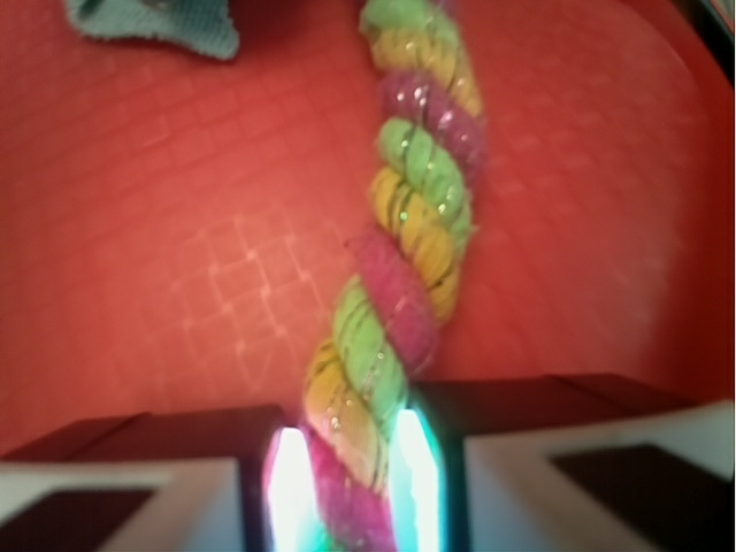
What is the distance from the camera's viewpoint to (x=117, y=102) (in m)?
0.08

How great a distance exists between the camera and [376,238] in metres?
0.07

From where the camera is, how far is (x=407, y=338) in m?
0.07

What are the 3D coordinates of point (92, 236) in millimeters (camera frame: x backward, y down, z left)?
(-77, -10, 54)

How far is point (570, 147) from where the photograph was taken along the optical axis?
78 millimetres

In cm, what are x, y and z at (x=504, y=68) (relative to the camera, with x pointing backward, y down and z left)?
(-8.3, -4.9, -3.5)

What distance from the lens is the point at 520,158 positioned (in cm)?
7.8

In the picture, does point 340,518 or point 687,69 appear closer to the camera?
point 340,518

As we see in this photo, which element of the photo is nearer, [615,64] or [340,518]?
[340,518]

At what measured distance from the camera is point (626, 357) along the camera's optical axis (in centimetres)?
6.8

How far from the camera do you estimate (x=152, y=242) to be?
76mm

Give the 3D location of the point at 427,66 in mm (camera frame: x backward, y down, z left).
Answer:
(-76, -44, -16)

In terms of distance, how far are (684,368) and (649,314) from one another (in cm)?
1.2

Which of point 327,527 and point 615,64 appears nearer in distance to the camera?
point 327,527

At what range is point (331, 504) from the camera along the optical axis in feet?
0.21

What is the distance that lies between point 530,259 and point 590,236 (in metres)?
0.01

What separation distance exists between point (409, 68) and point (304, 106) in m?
0.02

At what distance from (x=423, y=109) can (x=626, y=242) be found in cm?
4.9

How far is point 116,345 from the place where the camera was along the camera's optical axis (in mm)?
72

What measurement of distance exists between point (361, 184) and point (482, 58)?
4.3cm

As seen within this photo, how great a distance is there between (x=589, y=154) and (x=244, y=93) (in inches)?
3.00
